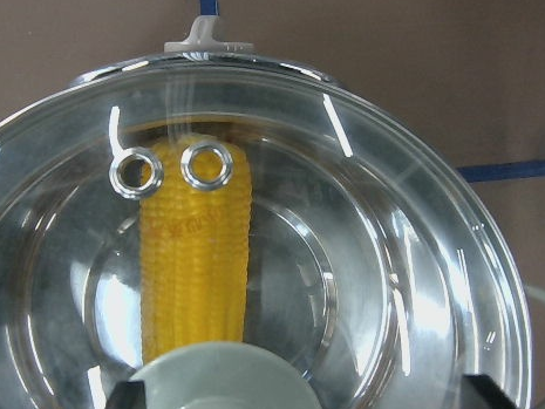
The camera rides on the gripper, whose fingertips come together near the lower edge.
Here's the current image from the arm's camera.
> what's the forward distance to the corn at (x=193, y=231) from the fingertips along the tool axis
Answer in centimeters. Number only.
7.9
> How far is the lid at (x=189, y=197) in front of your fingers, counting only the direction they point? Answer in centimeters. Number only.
7.6
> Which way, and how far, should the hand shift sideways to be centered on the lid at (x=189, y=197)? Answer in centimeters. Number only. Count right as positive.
-4.3
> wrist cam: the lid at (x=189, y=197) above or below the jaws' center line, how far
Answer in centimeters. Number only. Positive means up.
4.9
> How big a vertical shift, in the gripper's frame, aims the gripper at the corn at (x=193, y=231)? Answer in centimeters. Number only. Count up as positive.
3.4
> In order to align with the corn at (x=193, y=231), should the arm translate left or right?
left
